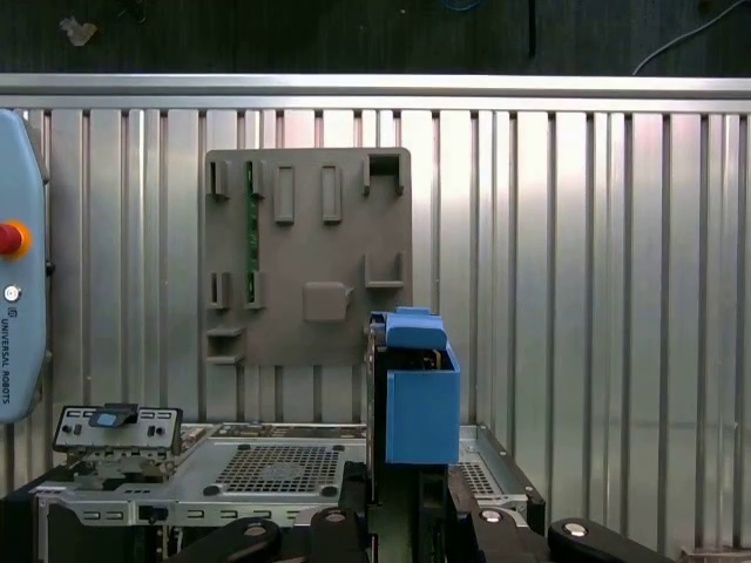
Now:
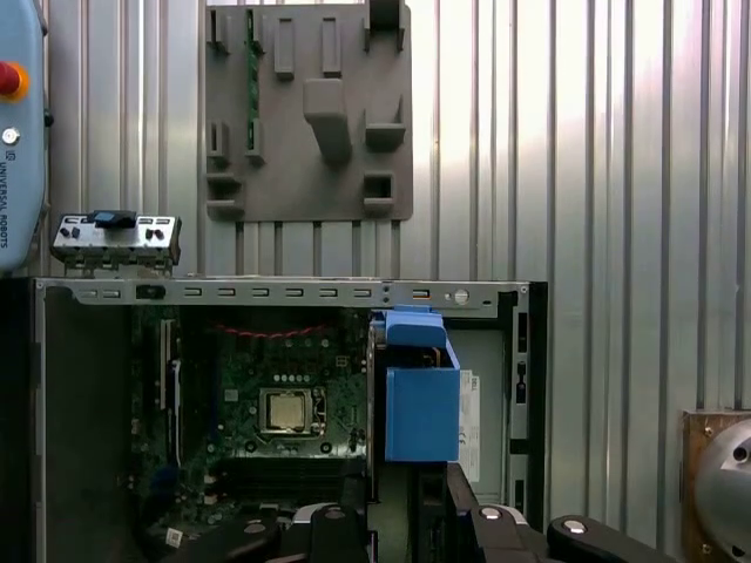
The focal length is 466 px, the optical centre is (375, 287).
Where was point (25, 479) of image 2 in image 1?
out of view
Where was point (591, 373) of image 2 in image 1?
[589, 511]
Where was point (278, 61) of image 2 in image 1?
[278, 209]
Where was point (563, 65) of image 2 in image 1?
[564, 206]
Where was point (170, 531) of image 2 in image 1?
out of view
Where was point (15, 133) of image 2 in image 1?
[17, 289]
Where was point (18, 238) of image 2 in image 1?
[19, 394]
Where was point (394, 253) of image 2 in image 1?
hidden
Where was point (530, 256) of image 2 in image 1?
[529, 397]
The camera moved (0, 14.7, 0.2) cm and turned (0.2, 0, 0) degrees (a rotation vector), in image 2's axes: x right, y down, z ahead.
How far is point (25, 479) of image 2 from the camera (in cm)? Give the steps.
In image 1: out of view, so can't triangulate
Depth ≈ 30.1 cm
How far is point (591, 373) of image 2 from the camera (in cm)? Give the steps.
In image 1: (589, 511)
Lens distortion: small
Corrected for the turn = (589, 511) rotated by (-0.2, 0, 0) degrees = (589, 513)
Disparity in y = 513 − 373 = 140 px
Pixels from centre = 513 − 287 = 226 px
Depth = (focal length × move down − pixels from centre × move ahead) / disparity = (466 × 14.7 − 226 × 0.2) / 140 = (6850.2 − 45.2) / 140 = 6805 / 140 = 48.6 cm
